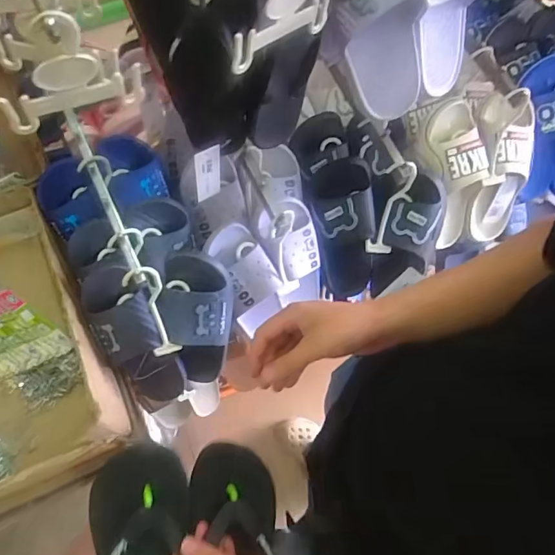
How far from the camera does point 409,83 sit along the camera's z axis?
2.143ft

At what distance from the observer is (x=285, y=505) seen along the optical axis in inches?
53.99

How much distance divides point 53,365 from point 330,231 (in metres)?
0.510

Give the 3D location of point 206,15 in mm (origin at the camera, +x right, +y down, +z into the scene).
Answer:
(-73, -258, 477)

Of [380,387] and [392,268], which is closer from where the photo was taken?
[380,387]

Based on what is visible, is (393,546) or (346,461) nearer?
(393,546)

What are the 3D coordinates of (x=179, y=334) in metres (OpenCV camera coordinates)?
(-0.150, 0.086, 0.706)

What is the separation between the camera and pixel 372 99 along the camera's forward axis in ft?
2.154

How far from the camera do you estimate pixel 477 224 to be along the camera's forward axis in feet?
3.207

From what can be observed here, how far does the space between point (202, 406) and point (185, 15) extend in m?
0.856

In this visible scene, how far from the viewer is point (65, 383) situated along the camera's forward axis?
74.2cm

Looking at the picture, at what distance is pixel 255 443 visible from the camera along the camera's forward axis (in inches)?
55.11

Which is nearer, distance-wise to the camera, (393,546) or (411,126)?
(393,546)

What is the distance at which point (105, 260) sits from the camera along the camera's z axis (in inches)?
28.55

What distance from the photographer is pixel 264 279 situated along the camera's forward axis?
0.774m

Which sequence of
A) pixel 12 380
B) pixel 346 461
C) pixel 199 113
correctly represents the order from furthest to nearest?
1. pixel 12 380
2. pixel 199 113
3. pixel 346 461

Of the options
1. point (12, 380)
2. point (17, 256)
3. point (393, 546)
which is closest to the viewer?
point (393, 546)

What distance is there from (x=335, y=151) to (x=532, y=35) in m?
0.447

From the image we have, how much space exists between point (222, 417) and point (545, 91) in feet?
3.447

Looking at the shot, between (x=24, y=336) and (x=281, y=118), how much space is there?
54.4 cm

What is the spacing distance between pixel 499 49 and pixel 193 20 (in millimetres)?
708

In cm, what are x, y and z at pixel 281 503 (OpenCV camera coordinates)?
(0.3, 63.9, 137.5)

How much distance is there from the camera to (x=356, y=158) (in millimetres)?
811
